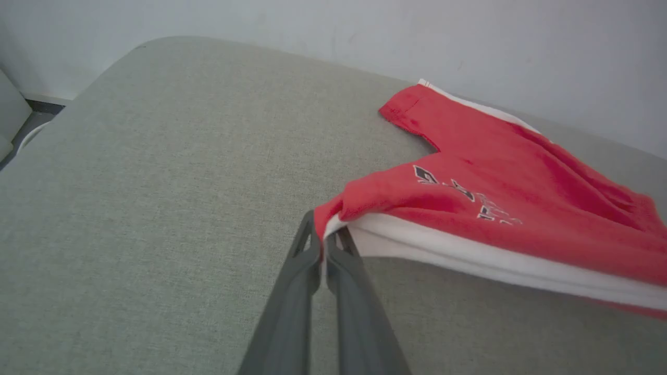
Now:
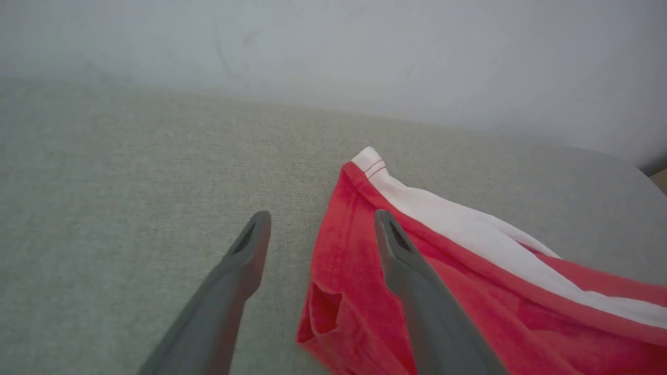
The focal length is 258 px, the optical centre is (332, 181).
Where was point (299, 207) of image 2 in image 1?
[381, 99]
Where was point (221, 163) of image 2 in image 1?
[340, 78]
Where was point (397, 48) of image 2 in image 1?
[448, 36]
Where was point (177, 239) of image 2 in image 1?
[324, 98]
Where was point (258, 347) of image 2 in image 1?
[363, 134]
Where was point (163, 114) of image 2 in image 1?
[308, 58]
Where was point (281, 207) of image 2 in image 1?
[371, 98]
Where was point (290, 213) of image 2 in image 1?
[376, 101]
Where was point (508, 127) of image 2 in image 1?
[546, 109]
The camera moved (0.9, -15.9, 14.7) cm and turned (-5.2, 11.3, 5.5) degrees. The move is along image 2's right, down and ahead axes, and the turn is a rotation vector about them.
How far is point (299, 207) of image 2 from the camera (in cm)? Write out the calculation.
Match in image 1: (381, 99)
Lens distortion: small
Without the rotation = (381, 99) rotated by (5.2, -11.3, -5.5) degrees = (321, 72)
Shift in y = 72 − 207 = -135 px
Pixels from centre = 72 − 181 = -109 px
Depth = (focal length × move down − pixels from centre × move ahead) ÷ shift = (258 × (-15.9) − (-109) × 14.7) ÷ (-135) = (-4102.2 − (-1602.3)) ÷ (-135) = -2499.9 ÷ (-135) = 18.5 cm
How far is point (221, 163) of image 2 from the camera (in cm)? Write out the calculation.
Match in image 1: (340, 78)
Lens distortion: small
Without the rotation = (340, 78) rotated by (5.2, -11.3, -5.5) degrees = (276, 50)
Shift in y = 50 − 163 = -113 px
Pixels from centre = 50 − 181 = -131 px
Depth = (focal length × move down − pixels from centre × move ahead) ÷ shift = (258 × (-15.9) − (-131) × 14.7) ÷ (-113) = (-4102.2 − (-1925.7)) ÷ (-113) = -2176.5 ÷ (-113) = 19.3 cm
